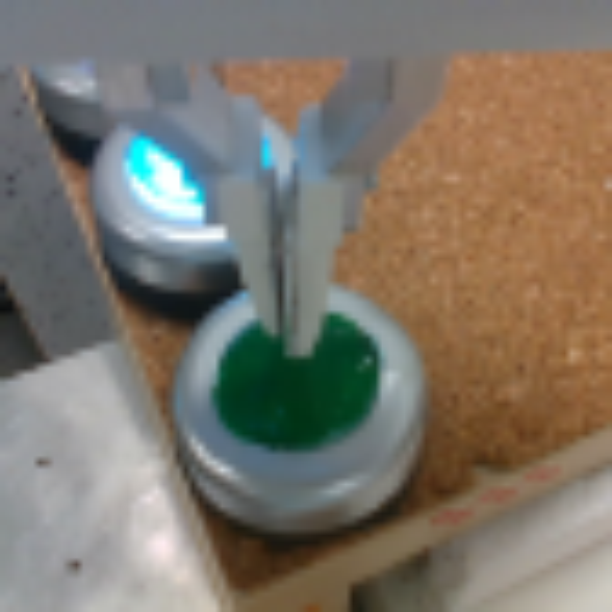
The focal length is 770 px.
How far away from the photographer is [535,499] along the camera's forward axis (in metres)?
0.259

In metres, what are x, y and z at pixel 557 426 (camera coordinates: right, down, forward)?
(0.072, 0.035, 0.229)

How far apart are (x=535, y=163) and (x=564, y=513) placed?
0.417 feet

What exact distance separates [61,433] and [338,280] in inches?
19.96

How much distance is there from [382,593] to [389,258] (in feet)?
0.451

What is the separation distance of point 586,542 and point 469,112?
17.2cm

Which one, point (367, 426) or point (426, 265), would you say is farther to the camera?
point (426, 265)

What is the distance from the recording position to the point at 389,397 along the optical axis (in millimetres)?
201

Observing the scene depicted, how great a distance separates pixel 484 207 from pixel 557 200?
0.027 metres

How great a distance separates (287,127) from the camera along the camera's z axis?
300mm

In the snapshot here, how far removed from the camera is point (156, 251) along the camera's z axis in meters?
0.227

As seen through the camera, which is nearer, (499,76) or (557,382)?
(557,382)

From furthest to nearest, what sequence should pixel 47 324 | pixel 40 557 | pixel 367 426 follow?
pixel 47 324, pixel 40 557, pixel 367 426

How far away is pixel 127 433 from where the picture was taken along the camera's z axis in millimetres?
692

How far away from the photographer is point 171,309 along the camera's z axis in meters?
0.249

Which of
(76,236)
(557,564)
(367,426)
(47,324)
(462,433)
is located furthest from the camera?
(47,324)

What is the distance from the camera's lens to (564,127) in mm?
300

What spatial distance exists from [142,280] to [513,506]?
14.0 cm

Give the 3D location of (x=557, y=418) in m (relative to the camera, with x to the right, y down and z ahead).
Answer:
(0.073, 0.033, 0.230)

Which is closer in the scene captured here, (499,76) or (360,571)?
(360,571)

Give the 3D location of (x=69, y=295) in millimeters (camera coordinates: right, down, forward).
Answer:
(-446, -22, 1408)

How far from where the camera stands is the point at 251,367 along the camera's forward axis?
0.653 feet

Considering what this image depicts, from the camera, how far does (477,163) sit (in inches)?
11.40
